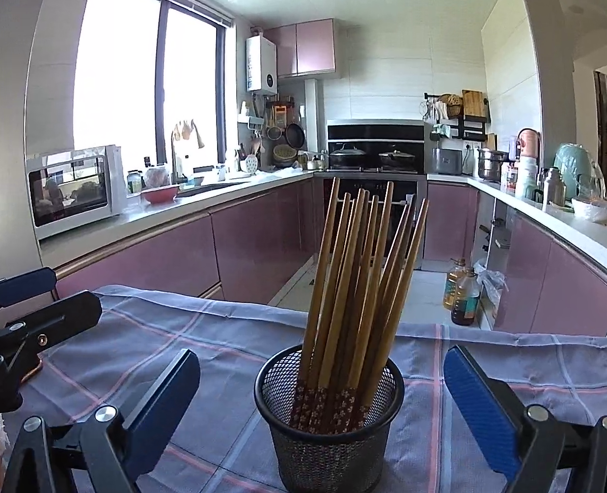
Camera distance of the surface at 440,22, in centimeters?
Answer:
203.5
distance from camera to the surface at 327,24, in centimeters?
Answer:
224.5
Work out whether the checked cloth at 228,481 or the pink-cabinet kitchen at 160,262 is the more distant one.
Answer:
pink-cabinet kitchen
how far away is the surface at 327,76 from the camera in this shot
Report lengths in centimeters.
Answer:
258.0
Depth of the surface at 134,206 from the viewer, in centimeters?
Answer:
108.9
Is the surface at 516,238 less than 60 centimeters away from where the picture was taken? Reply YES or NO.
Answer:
NO
